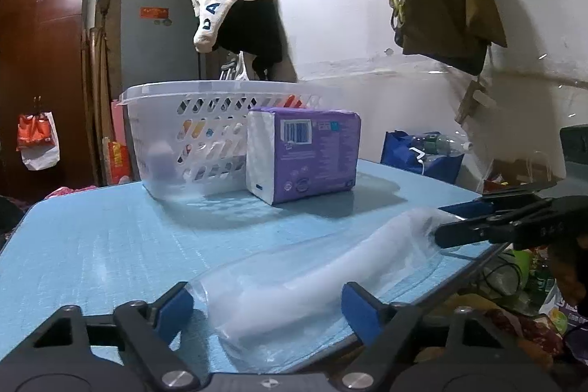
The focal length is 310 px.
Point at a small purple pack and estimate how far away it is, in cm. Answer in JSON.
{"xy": [302, 153], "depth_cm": 30.7}
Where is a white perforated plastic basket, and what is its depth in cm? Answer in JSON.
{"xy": [188, 127], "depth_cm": 30.5}
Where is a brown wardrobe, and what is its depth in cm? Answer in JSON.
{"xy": [47, 64], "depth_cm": 163.5}
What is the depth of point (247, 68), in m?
1.445
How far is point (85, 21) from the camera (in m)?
1.817
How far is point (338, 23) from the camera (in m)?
1.045
